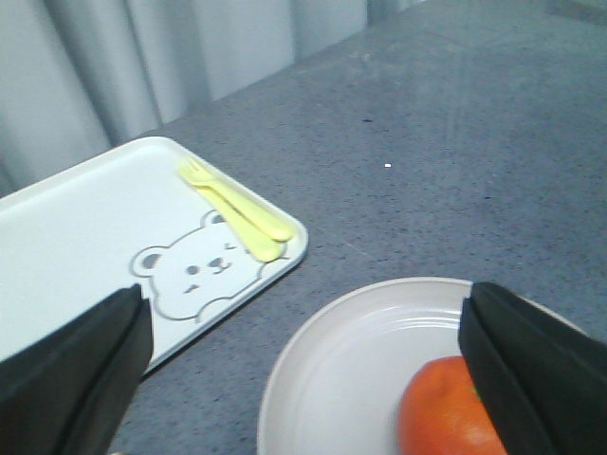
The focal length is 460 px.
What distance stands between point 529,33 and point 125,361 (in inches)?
29.62

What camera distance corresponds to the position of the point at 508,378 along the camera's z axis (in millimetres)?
86

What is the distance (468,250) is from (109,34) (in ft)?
1.329

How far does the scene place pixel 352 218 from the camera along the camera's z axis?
1.303 ft

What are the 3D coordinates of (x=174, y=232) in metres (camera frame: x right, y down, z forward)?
(-0.110, 0.022, 0.397)

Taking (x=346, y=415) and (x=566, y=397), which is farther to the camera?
(x=346, y=415)

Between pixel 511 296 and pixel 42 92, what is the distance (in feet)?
1.601

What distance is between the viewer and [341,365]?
0.281m

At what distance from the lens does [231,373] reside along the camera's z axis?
29.1cm

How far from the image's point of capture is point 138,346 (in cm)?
9.6

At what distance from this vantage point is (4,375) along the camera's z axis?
0.215ft

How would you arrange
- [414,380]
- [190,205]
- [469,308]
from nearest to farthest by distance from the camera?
[469,308] → [414,380] → [190,205]

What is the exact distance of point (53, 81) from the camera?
460 millimetres

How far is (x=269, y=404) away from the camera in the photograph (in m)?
0.245

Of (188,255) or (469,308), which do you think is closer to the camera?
(469,308)

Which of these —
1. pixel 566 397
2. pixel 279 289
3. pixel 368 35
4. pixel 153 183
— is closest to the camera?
pixel 566 397

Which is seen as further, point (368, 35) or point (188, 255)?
point (368, 35)

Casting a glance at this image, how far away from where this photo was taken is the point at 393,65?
639mm

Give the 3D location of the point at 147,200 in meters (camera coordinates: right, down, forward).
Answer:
(-0.147, -0.006, 0.436)

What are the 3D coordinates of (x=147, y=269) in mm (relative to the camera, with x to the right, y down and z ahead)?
(-123, 49, 365)

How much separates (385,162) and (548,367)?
0.390m

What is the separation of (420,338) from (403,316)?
1.7cm

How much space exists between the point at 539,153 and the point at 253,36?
1.249ft
